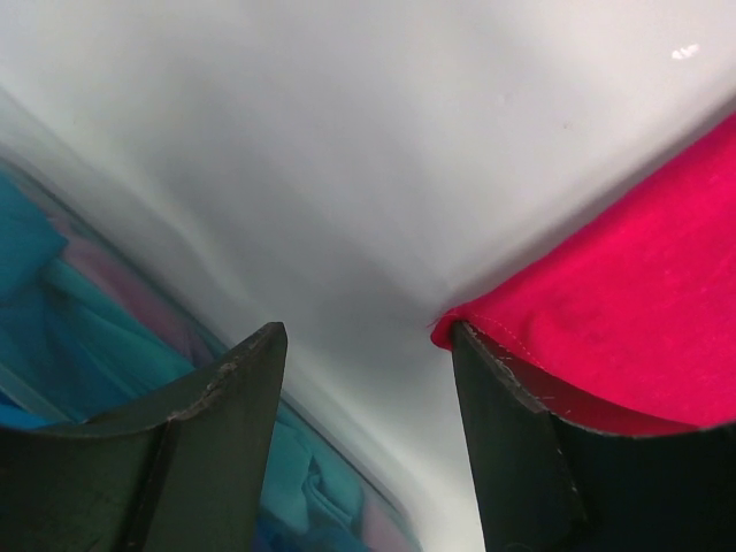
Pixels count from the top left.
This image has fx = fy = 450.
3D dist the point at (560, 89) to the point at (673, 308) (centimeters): 7.0
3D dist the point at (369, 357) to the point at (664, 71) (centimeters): 12.6
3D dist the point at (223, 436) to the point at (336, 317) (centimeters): 8.4
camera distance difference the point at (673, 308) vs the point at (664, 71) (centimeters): 2.6
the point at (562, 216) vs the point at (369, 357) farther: point at (369, 357)
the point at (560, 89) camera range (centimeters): 10.9
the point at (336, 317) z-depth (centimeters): 17.0
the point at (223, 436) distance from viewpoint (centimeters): 9.0
